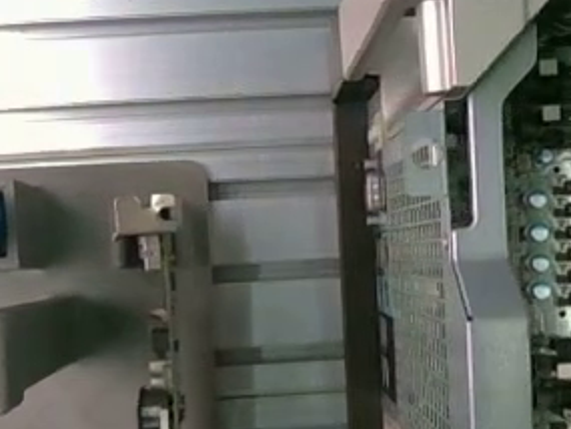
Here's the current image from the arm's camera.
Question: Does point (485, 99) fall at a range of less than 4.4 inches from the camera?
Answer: No.

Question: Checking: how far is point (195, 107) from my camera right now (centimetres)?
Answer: 38 centimetres.

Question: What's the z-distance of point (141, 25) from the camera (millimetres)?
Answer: 380 millimetres.

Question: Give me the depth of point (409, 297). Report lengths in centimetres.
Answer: 29 centimetres.

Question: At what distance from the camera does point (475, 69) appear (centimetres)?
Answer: 22 centimetres.

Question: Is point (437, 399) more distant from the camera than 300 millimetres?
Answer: No.

